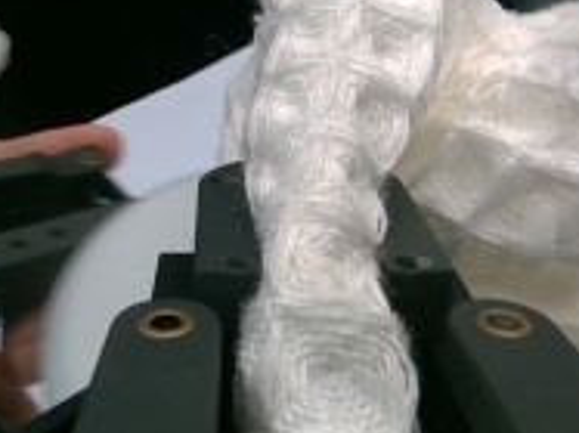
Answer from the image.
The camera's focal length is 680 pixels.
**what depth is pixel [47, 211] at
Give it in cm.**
I'd estimate 16.8 centimeters.

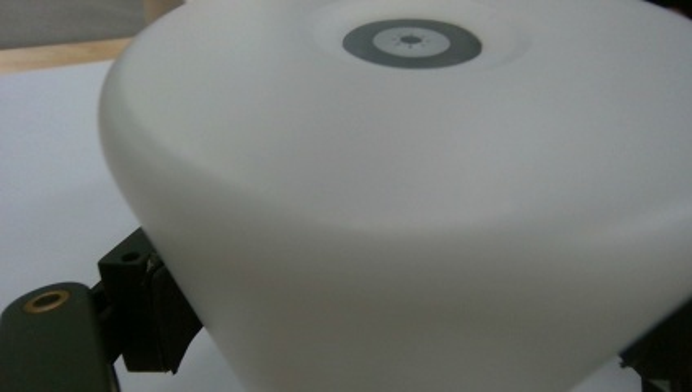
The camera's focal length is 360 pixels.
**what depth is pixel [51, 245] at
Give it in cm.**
I'd estimate 19.0 centimeters.

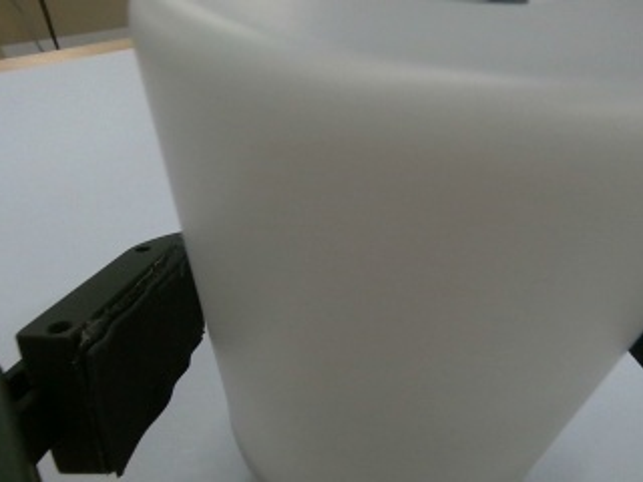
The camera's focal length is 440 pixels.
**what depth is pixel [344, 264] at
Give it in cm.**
I'd estimate 5.3 centimeters.

